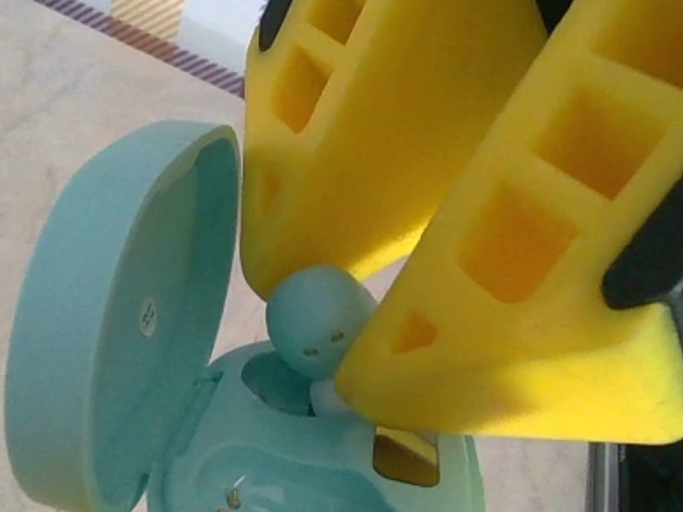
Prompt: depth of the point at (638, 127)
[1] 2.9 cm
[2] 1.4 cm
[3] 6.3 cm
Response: 3

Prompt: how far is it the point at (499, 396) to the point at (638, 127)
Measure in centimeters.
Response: 2.9 cm

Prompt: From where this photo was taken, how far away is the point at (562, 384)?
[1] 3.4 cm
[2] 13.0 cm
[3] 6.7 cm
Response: 3

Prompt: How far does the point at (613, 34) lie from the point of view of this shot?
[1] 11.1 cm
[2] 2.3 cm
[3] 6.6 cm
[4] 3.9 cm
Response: 3

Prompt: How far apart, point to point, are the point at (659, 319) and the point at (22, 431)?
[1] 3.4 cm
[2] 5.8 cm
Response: 2

